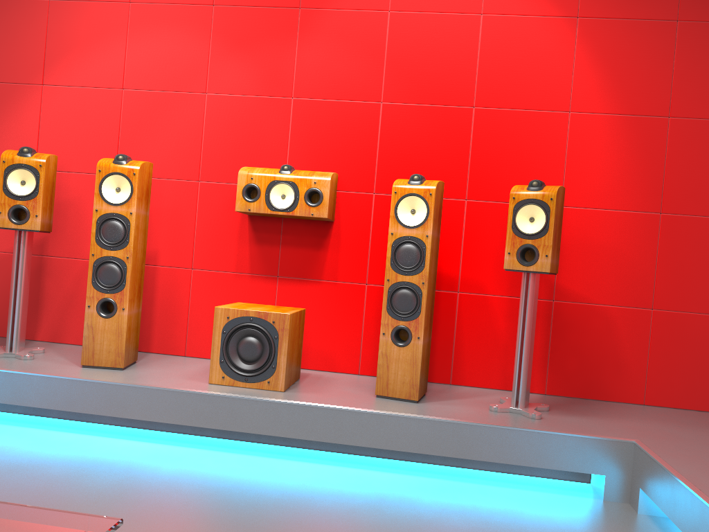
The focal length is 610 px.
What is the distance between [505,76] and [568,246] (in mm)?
968

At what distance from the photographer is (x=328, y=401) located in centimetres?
269

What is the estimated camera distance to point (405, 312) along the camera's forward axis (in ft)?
9.24

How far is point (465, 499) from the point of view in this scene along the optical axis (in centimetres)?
235

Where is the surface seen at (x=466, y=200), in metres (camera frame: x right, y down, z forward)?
(0.60, -0.35, 3.32)

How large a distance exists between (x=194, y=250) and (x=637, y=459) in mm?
2442

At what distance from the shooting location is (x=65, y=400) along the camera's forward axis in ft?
8.99

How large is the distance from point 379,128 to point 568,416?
1757 millimetres

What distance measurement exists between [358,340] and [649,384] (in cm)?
154

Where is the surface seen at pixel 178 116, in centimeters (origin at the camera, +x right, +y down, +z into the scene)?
(-100, -85, 350)

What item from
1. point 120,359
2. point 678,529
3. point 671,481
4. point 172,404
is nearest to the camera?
point 671,481

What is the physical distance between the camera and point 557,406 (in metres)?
2.99

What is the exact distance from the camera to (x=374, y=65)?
3.37 metres

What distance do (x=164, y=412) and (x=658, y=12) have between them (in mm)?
3143

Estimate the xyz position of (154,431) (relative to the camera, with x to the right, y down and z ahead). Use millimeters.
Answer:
(-940, 775, 2880)

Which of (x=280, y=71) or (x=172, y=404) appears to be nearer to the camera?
(x=172, y=404)

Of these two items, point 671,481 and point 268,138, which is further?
point 268,138

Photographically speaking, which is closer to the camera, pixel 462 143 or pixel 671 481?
pixel 671 481

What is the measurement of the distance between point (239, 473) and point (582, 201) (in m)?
2.18

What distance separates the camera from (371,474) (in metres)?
2.53

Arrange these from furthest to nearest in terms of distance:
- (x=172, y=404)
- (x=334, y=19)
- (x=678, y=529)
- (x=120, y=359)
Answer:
(x=334, y=19) > (x=120, y=359) > (x=172, y=404) > (x=678, y=529)

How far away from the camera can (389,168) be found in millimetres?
3355

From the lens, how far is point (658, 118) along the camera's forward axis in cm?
319
